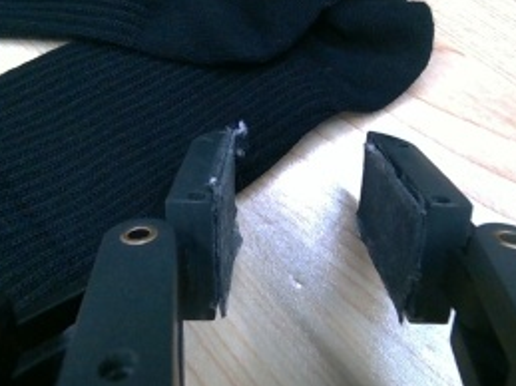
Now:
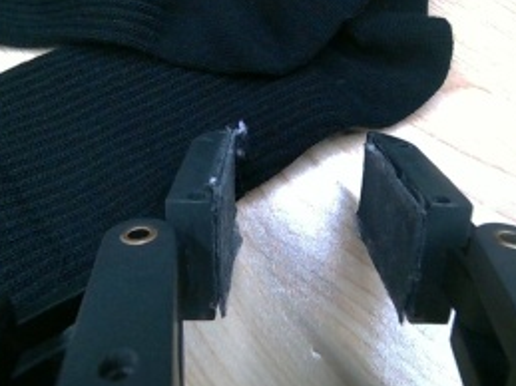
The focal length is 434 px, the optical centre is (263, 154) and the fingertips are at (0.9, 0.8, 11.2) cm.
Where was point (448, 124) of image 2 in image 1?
[425, 87]
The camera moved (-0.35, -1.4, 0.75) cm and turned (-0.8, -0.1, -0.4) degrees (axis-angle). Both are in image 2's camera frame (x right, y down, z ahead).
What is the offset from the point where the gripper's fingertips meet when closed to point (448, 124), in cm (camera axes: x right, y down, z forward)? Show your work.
Match in image 1: (425, 87)
Lens distortion: small
With the camera's turn undone = (425, 87) rotated by (0.8, 0.1, 0.4) degrees = (427, 82)
Parallax in y = 82 − 124 = -42 px
Pixels from centre = 82 − 154 = -72 px
Depth = (focal length × move down − pixels from centre × move ahead) / parallax = (434 × (-1.4) − (-72) × 0.75) / (-42) = (-607.6 − (-54)) / (-42) = -553.6 / (-42) = 13.2 cm
Right of the camera = (x − centre x) × depth / focal length = (448 − 263) × 13.2 / 434 = 5.6 cm
Down from the camera = (y − centre y) × depth / focal length = (124 − 154) × 13.2 / 434 = -0.9 cm
From the fingertips = (right, down, depth) − fingertips = (5.6, -0.9, 13.2) − (0.9, 0.8, 11.2) = (4.7, -1.7, 2.0) cm
Is that point where the fingertips would close? no
